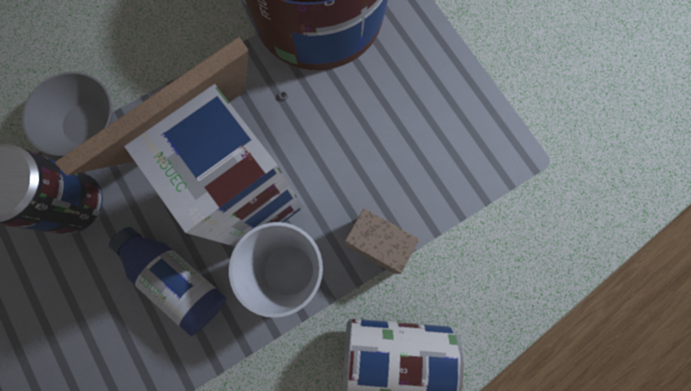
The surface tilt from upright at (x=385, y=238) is 90°.
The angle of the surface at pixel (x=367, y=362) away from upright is 86°.
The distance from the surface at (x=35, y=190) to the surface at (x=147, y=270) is 0.122 m.
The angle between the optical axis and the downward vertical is 11°.
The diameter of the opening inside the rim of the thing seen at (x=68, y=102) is 0.095 m.
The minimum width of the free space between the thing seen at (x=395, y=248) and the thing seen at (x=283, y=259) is 0.030 m.
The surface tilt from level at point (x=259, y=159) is 0°.
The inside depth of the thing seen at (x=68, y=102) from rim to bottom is 0.033 m.
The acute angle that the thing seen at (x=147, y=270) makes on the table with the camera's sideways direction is 40°.
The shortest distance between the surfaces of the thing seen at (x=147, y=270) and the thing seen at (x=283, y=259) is 0.035 m.
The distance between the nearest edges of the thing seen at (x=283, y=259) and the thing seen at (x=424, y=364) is 0.047 m.
